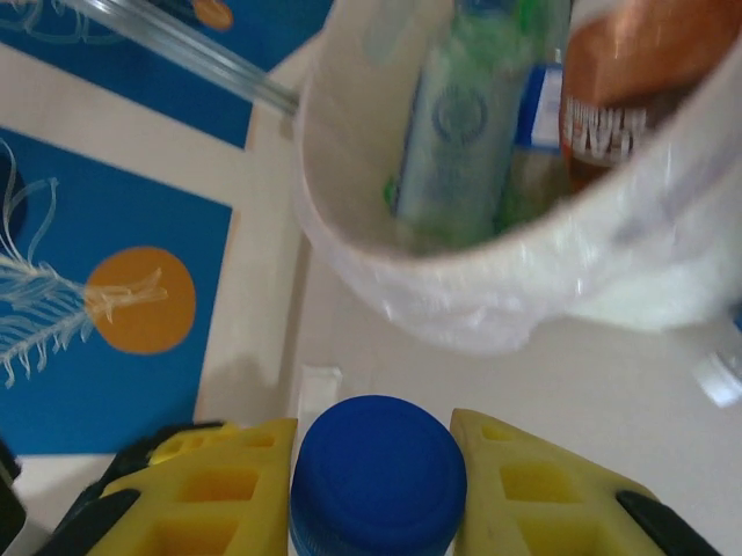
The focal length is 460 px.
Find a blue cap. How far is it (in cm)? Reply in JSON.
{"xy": [379, 475], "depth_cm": 7.3}
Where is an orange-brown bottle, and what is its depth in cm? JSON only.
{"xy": [640, 55], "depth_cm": 15.4}
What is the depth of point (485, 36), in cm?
23.7
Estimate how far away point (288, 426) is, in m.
0.09
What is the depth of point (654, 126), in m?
0.16
